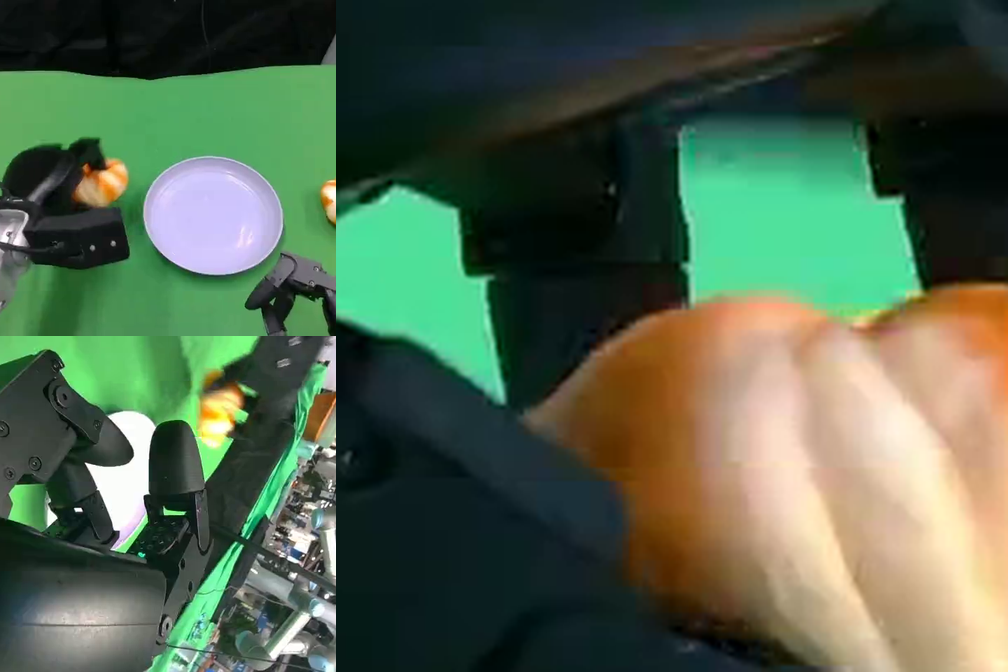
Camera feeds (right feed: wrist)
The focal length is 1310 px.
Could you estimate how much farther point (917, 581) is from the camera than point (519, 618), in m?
Approx. 0.022 m.
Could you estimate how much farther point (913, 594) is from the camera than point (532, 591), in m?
Approx. 0.021 m.
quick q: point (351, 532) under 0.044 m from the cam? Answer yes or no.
No.
